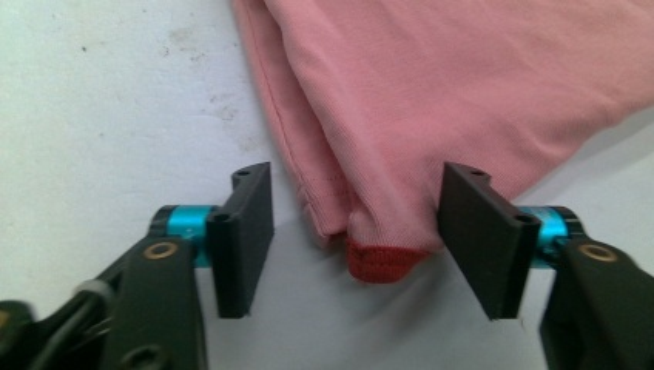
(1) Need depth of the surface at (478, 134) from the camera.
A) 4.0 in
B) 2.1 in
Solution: A
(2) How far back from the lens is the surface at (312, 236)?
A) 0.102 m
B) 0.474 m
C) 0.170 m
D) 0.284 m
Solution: A
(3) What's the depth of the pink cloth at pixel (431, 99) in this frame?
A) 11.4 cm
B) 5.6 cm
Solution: A
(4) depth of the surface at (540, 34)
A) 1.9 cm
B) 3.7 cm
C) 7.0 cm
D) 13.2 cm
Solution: D
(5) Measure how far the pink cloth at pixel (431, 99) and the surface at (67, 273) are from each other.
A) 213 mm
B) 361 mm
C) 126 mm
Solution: C
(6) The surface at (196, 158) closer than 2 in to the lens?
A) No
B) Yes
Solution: A
